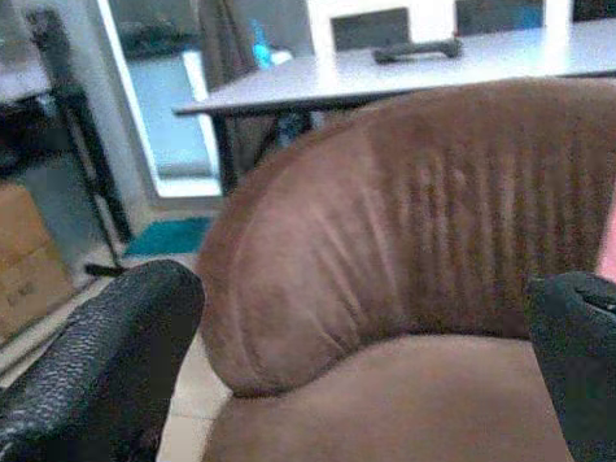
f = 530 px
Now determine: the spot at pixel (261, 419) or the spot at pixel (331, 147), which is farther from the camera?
the spot at pixel (331, 147)
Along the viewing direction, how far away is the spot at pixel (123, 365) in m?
approx. 0.069 m
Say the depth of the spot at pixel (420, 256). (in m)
approx. 0.820 m
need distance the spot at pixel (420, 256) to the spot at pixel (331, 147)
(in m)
approx. 0.222 m
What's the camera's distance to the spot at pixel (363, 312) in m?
approx. 0.832 m
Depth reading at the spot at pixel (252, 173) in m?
approx. 0.847 m
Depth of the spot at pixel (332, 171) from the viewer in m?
approx. 0.820 m
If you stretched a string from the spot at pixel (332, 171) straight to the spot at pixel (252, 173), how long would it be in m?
approx. 0.129 m
